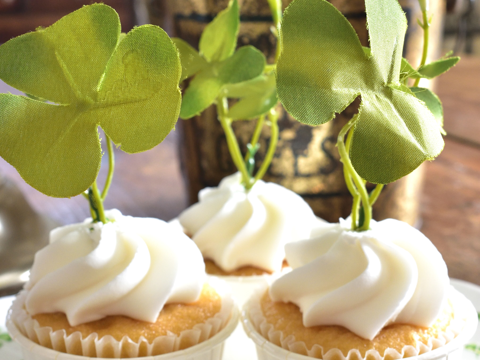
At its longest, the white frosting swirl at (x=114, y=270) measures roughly 54 mm.
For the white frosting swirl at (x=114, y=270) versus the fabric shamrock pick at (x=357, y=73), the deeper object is the white frosting swirl.
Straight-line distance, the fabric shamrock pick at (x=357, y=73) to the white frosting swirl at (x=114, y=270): 102 mm.
